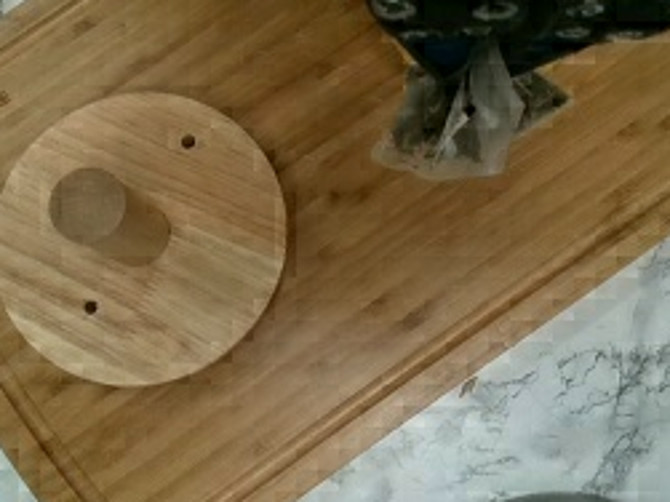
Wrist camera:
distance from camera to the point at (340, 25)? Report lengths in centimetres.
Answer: 43.0 cm.
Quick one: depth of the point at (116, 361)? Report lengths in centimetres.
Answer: 38.1 cm.
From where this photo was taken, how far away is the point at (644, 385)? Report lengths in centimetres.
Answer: 40.8 cm.
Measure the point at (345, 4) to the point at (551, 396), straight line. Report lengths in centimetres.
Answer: 22.7 cm.
